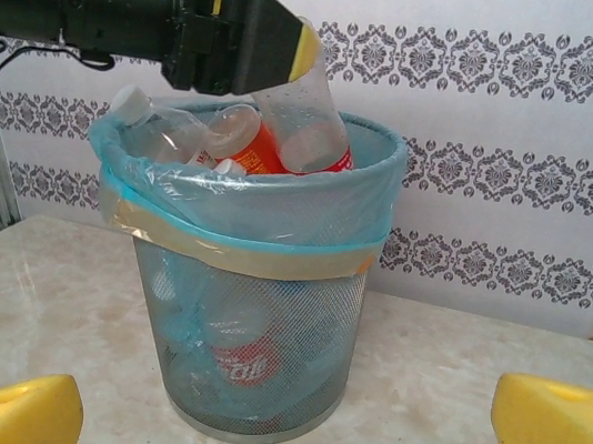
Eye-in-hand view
Camera-to-bottle at pixel 307,115 range? Answer: 13.8 in
what is distance of the point at 583,434 to the camera Answer: 2.7 in
How far does the point at 531,333 lie from the point of view of this shot? Answer: 23.7 in
Distance of the point at 169,36 from the lens? Answer: 9.5 in
